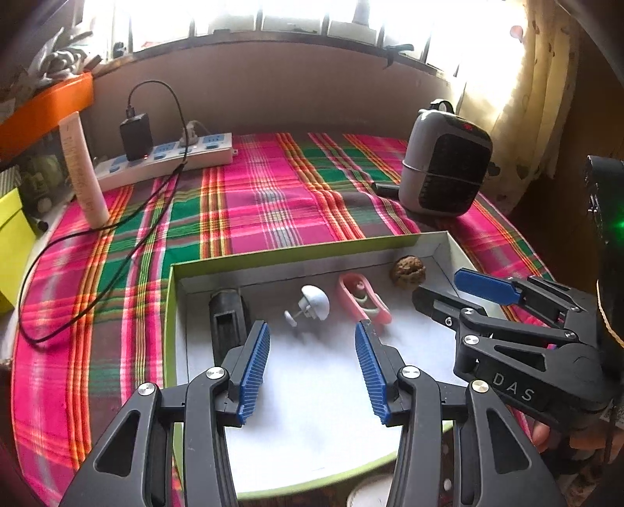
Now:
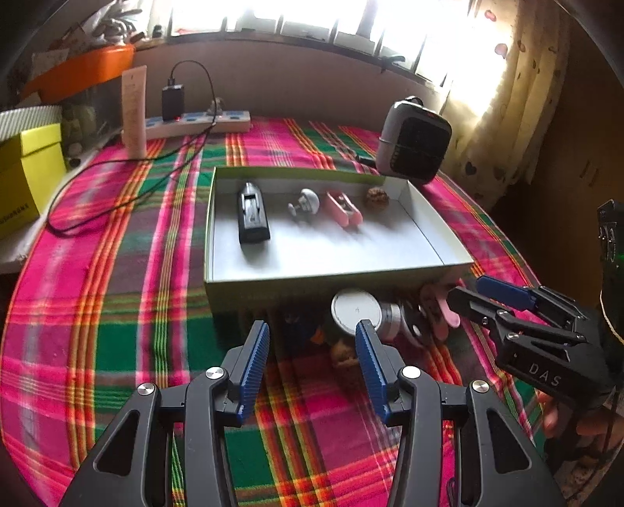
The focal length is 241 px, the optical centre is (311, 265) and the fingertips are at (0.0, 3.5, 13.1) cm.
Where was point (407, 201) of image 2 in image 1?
[445, 259]
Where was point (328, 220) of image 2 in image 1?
[343, 323]
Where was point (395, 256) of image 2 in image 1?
[433, 363]
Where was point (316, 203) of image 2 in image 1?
[324, 309]
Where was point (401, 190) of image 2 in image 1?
[438, 244]
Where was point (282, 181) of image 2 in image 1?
[276, 268]
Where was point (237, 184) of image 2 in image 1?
[210, 283]
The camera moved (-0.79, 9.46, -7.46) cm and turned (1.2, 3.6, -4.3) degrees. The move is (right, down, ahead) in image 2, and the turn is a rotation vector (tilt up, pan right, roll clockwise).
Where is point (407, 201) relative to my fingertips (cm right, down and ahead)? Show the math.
In image 1: (445, 259)
Lens distortion: too large to triangulate
Estimated depth ~ 29.6 cm
Right of the camera ~ 12.8 cm
Down from the camera ~ -8.6 cm
From the fingertips = (right, down, depth) - fingertips = (12.8, -8.6, 29.6) - (0.0, 3.5, 13.1) = (12.8, -12.1, 16.5) cm
Between the fingers? no
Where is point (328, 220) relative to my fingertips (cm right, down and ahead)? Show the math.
In image 1: (343, 323)
Lens distortion: small
Without the rotation = (343, 323) rotated by (-1.2, -3.6, 4.3) degrees = (323, 330)
Shift in y = 330 - 220 = 110 px
Pixels from centre = 330 - 265 = 65 px
Depth = (focal length * move down - pixels from centre * move ahead) / shift = (241 * 9.46 - 65 * (-7.46)) / 110 = (2279.86 - (-484.9)) / 110 = 2764.76 / 110 = 25.1 cm
Right of the camera = (x - centre x) * depth / focal length = (328 - 311) * 25.1 / 241 = 1.8 cm
Down from the camera = (y - centre y) * depth / focal length = (220 - 265) * 25.1 / 241 = -4.7 cm
From the fingertips = (right, down, depth) - fingertips = (1.8, -4.7, 25.1) - (0.0, 3.5, 13.1) = (1.8, -8.2, 12.0) cm
Between the fingers? no
